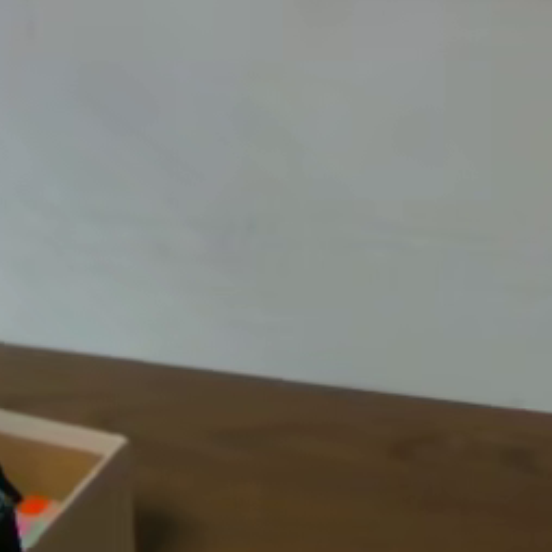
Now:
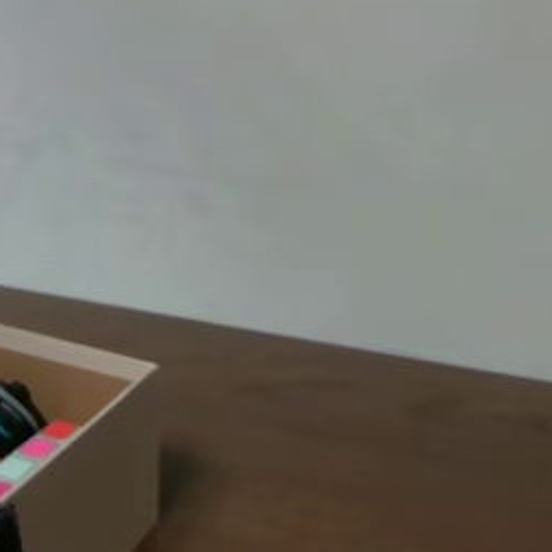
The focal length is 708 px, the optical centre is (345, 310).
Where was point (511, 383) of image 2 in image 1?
[488, 414]
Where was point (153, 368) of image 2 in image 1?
[123, 442]
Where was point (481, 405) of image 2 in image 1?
[458, 440]
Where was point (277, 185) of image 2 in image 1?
[245, 231]
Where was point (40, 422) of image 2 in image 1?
[14, 498]
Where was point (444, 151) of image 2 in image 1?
[409, 190]
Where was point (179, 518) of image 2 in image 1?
out of view
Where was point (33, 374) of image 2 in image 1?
[5, 450]
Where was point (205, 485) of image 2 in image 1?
[184, 545]
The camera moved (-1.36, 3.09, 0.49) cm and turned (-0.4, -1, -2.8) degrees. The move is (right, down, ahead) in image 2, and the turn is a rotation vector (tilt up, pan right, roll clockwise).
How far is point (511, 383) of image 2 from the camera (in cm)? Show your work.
Match in image 1: (488, 414)
Lens distortion: small
Without the rotation = (488, 414) rotated by (0.4, 1, 2.8) degrees = (496, 417)
Shift in y = 417 - 383 = 34 px
Pixels from centre = 417 - 310 = 107 px
Depth = (focal length * move down - pixels from centre * move ahead) / shift = (708 * 3.09 - 107 * 0.49) / 34 = (2187.72 - 52.43) / 34 = 2135.29 / 34 = 62.8 cm
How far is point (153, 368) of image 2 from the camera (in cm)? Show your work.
Match in image 1: (123, 442)
Lens distortion: small
Without the rotation = (123, 442) rotated by (0.4, 1, 2.8) degrees = (131, 426)
Shift in y = 426 - 368 = 58 px
Pixels from centre = 426 - 310 = 116 px
Depth = (focal length * move down - pixels from centre * move ahead) / shift = (708 * 3.09 - 116 * 0.49) / 58 = (2187.72 - 56.84) / 58 = 2130.88 / 58 = 36.7 cm
